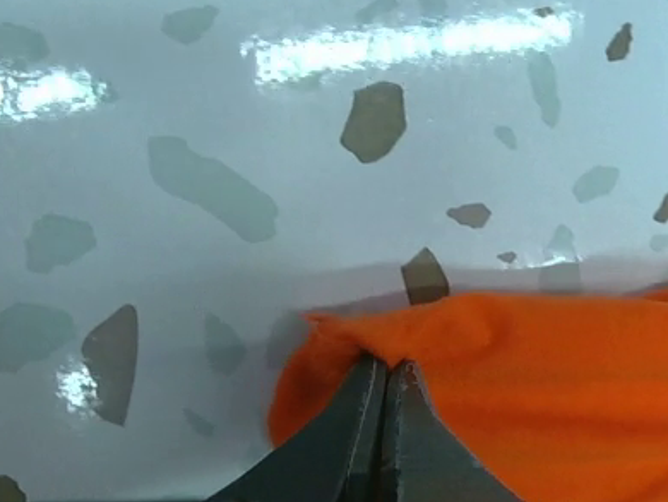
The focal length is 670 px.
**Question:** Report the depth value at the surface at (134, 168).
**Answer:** 14.6 cm

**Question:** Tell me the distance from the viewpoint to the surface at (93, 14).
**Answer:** 13.8 cm

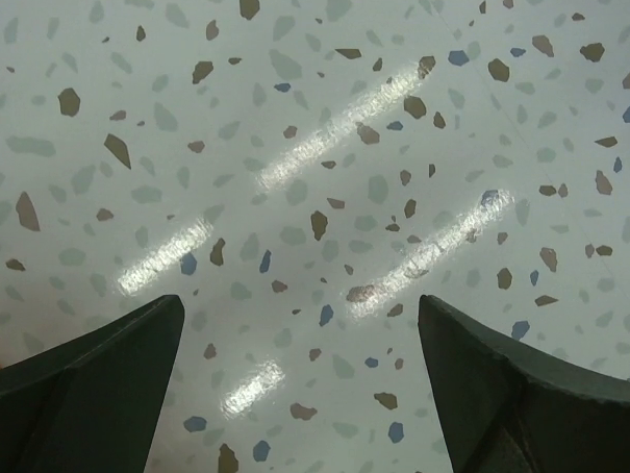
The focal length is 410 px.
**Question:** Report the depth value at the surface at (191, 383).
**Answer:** 28.7 cm

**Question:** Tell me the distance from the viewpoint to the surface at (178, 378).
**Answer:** 28.7 cm

